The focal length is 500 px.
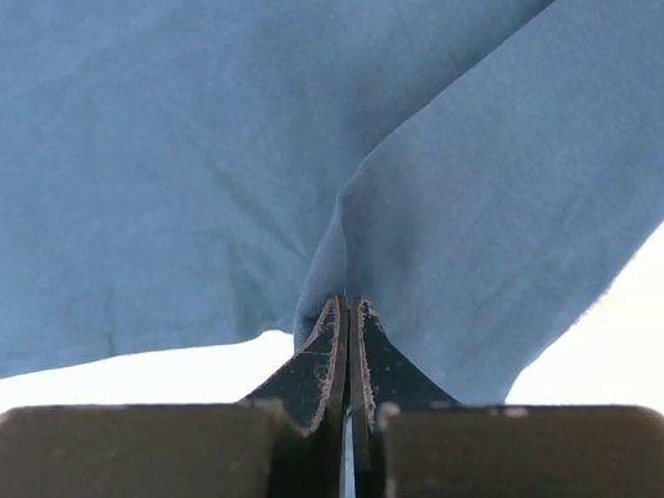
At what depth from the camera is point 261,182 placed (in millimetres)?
187

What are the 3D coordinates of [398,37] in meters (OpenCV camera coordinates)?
(0.023, -0.073, 0.172)

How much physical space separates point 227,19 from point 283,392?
0.145 metres

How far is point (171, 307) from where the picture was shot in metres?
0.199

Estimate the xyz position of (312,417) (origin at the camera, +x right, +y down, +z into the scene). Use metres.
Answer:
(-0.003, 0.023, 0.069)

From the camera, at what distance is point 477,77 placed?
16.5cm

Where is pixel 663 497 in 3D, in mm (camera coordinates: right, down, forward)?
(20, 15, 29)

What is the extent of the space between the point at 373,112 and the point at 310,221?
0.046 metres

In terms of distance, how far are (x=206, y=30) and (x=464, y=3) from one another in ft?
0.299

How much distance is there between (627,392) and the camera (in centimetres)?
18.2

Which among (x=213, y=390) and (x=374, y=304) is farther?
(x=213, y=390)

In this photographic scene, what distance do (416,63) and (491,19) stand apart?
0.029m

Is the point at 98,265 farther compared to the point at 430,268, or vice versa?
the point at 98,265

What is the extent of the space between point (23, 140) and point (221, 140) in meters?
0.078

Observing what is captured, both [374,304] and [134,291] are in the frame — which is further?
[134,291]

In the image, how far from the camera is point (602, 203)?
6.62 inches

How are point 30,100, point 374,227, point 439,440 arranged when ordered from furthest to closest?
point 30,100, point 374,227, point 439,440

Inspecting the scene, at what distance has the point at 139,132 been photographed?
0.624 feet

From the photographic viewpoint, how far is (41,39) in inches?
7.44

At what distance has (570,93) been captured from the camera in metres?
0.163

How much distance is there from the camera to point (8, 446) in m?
0.034

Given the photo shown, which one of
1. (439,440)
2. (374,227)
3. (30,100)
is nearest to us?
(439,440)

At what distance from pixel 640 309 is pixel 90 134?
0.704 ft
